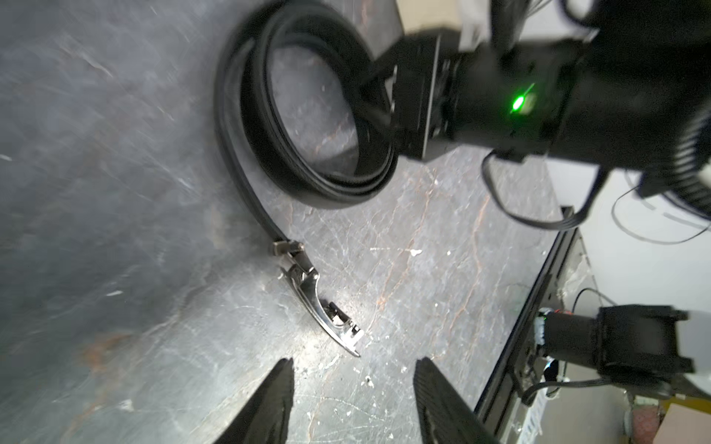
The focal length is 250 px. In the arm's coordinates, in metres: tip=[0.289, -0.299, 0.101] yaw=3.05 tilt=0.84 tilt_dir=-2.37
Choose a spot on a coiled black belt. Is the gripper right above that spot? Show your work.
Coiled black belt: pixel (294, 23)
Where the gripper would land: (274, 320)
Offset right in the picture ≈ -0.003 m
Offset up in the picture ≈ 0.187 m
Picture right, in the arm's axes = (cos(yaw), sin(yaw)) = (cos(3.05), sin(3.05)) = (-0.996, 0.091)
Picture up, in the arm's axes = (-sin(yaw), cos(yaw)) = (-0.091, -0.996)
Move = offset right × picture right + offset up × picture up = -0.003 × (-0.996, 0.091) + 0.187 × (-0.091, -0.996) = (-0.014, -0.187) m
New position = tip + move = (0.289, -0.299) + (-0.014, -0.187) = (0.275, -0.486) m
Length of the move = √((-0.014)² + (-0.187)²) = 0.188 m
Lined up (within 0.02 m)? 0.188 ≥ 0.02, so no
